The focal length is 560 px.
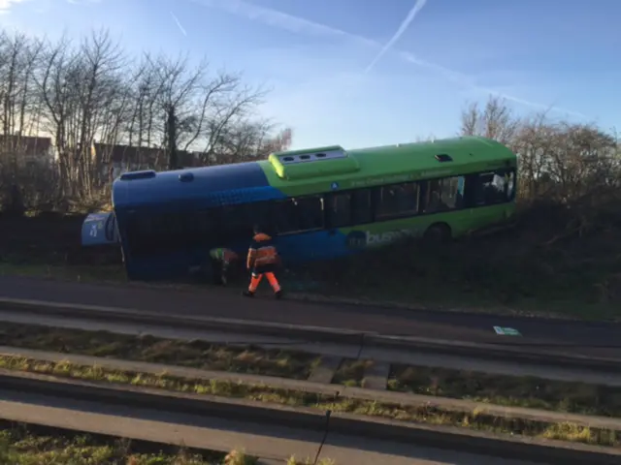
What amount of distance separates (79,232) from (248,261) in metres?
9.54

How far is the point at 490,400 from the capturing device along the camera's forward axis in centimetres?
661

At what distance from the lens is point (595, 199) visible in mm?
16453

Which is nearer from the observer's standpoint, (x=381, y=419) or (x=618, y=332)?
(x=381, y=419)

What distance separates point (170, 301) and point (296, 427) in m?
6.12

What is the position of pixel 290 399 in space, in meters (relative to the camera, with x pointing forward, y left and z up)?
(6.29, 0.22, -1.87)

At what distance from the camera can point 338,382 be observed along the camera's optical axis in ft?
23.4

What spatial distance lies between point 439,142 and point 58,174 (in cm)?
2181

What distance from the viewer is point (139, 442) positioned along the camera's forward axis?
5.31m

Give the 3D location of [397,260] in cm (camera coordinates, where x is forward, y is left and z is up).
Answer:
(1400, -217, -69)

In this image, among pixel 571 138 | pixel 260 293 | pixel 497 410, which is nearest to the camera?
pixel 497 410

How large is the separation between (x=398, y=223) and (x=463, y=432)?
962cm

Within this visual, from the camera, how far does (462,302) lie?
472 inches

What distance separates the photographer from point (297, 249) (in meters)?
14.4

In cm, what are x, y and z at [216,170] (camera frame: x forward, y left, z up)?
(1482, 247, 163)

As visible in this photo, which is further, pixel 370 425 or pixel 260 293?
pixel 260 293

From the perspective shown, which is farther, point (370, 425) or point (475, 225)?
point (475, 225)

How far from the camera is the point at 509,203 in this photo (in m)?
16.1

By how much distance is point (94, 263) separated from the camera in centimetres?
1658

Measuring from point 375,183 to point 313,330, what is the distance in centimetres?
674

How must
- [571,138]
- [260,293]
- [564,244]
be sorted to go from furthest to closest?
[571,138]
[564,244]
[260,293]

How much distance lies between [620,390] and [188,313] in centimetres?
690

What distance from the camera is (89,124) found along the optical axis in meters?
34.2
